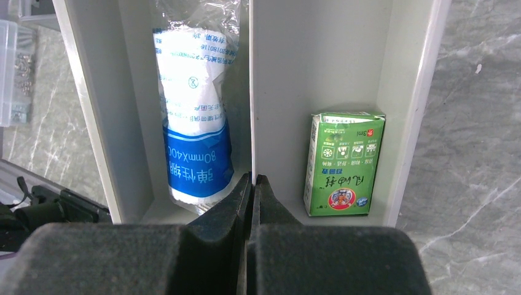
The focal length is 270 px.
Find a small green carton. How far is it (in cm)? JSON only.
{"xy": [346, 132], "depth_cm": 13.2}
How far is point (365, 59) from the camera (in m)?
0.140
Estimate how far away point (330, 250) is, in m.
0.031
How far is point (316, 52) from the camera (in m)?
0.137
